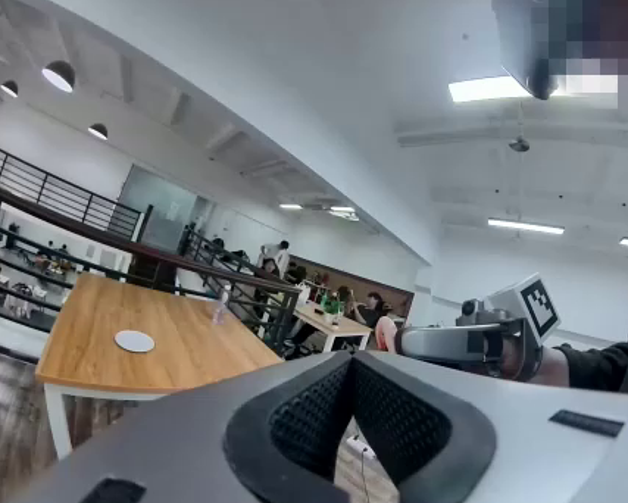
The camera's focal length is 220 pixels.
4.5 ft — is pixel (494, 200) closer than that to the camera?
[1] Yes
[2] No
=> 2
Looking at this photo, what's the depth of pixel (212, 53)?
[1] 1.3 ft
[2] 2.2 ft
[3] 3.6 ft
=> 3
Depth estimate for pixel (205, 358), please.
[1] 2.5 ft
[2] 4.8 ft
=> 1
